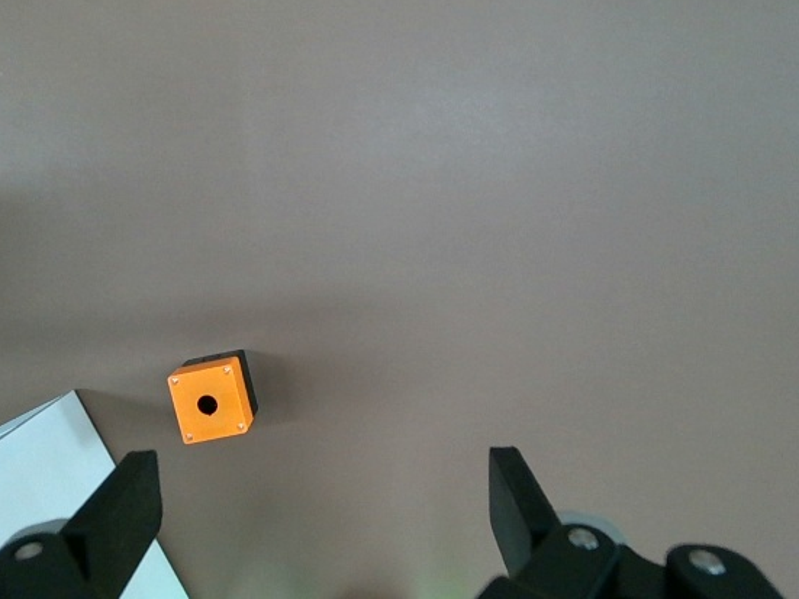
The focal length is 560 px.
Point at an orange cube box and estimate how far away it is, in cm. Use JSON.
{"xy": [215, 402], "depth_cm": 60.5}
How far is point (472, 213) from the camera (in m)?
0.630
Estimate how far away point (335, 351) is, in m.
0.651
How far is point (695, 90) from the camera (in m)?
0.609
